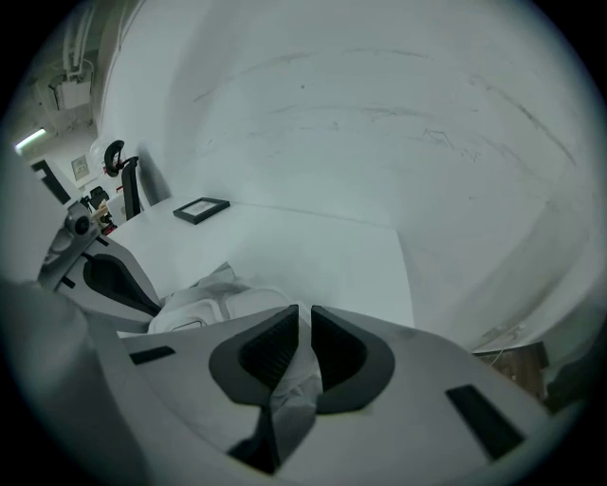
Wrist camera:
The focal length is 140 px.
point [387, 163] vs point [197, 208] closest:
Point [387, 163].
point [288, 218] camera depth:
31 centimeters.
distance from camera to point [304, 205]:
33 centimeters.
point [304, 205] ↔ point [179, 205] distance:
48 centimeters.
